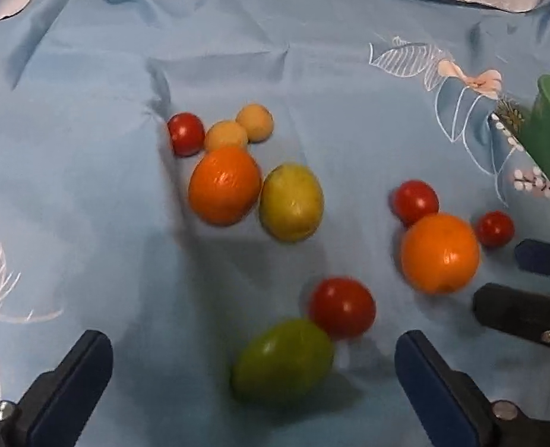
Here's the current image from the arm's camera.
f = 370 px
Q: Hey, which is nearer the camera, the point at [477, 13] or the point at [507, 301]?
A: the point at [507, 301]
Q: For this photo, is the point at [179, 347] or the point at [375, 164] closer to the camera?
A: the point at [179, 347]
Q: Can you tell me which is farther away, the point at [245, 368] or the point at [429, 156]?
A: the point at [429, 156]
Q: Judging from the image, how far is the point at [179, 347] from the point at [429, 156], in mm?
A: 236 millimetres
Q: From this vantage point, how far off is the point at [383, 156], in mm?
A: 260 millimetres
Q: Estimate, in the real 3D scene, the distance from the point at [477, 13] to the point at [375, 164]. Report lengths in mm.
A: 531 millimetres
